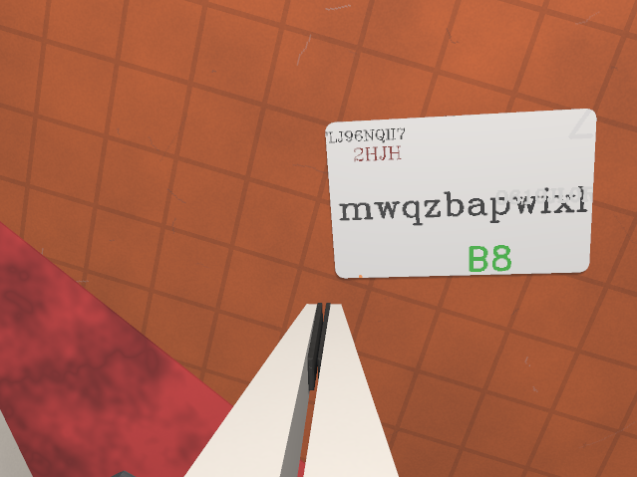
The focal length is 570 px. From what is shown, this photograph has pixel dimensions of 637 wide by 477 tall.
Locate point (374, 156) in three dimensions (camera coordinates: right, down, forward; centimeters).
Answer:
(1.8, -2.7, 18.8)

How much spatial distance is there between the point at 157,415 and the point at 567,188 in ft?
0.572

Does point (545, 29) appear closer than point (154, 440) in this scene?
Yes

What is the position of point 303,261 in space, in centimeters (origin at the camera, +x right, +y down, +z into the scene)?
(-0.5, 0.8, 20.3)

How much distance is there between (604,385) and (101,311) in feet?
0.610

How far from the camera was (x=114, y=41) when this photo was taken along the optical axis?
0.633 ft

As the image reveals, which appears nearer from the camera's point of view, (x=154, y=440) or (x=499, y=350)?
(x=499, y=350)

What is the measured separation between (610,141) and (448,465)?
0.431ft

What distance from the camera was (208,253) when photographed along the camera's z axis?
20.8 centimetres

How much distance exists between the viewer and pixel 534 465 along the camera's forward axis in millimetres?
210

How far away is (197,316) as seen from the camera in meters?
0.215

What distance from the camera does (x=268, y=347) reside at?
21.4 cm

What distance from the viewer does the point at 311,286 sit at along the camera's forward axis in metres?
0.205

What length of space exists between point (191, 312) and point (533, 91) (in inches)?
5.57

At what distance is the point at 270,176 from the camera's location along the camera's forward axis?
0.197 meters

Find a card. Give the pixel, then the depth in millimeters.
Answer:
(463,194), 187 millimeters

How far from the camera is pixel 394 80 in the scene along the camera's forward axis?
0.182 m
